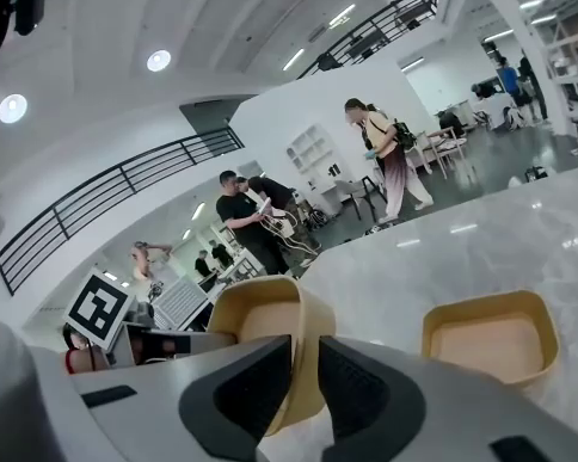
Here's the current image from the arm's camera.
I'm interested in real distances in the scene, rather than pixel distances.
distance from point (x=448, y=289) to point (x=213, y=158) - 4.56 m.
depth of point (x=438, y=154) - 2.05 m.
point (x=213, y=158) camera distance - 3.92 m.
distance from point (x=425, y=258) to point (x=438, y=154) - 2.77 m.
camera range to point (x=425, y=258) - 0.34 m.
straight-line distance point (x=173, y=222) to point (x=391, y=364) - 4.31 m.
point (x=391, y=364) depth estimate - 0.06 m.
